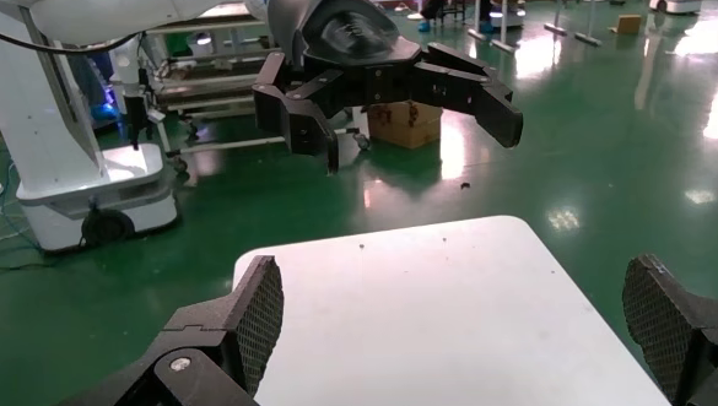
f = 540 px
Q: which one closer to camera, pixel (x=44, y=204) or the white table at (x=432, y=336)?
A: the white table at (x=432, y=336)
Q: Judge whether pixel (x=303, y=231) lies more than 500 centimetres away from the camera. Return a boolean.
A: false
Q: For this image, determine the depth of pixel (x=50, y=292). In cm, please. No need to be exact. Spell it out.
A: one hundred ninety-four centimetres
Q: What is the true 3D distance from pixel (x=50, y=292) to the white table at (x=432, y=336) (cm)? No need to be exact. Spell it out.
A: one hundred sixty-seven centimetres
